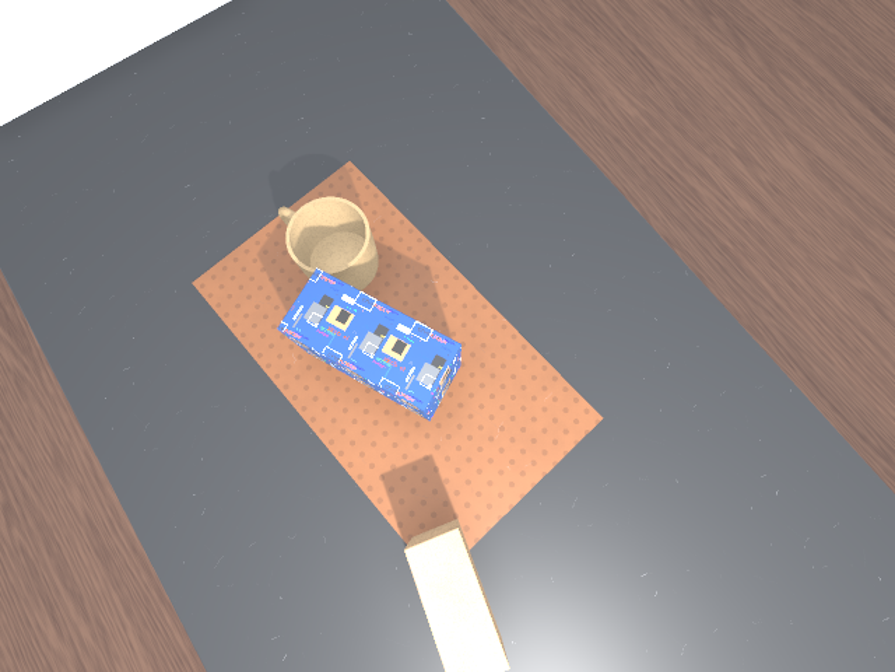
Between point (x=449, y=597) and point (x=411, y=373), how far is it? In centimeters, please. 19.5
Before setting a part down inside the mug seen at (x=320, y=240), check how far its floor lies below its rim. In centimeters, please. 7.1
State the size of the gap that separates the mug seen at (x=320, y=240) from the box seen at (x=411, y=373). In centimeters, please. 0.5
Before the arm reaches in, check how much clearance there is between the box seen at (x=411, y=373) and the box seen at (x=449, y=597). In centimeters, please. 10.5
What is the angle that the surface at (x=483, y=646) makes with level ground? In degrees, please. 0
